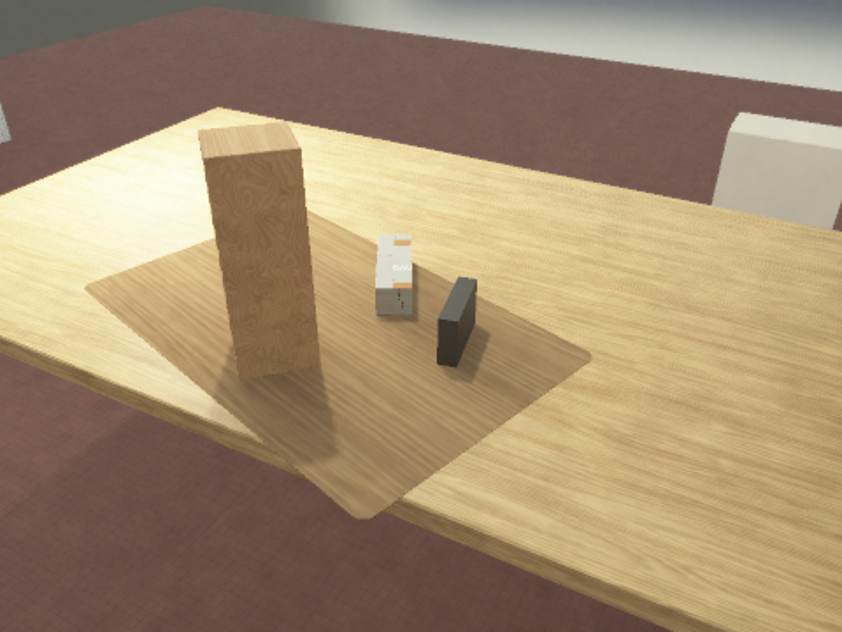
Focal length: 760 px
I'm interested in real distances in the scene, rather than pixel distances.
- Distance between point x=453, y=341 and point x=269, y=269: 8 inches
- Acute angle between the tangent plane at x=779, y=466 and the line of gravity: 90 degrees
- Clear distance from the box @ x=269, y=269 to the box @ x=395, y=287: 3 inches
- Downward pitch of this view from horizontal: 33 degrees
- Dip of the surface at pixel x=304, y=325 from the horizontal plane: 90 degrees
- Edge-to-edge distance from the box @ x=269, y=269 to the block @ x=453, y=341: 5 inches
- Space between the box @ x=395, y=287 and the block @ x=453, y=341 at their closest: 2 inches
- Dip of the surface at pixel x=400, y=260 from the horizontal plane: 0 degrees
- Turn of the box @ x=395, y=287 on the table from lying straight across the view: 89 degrees
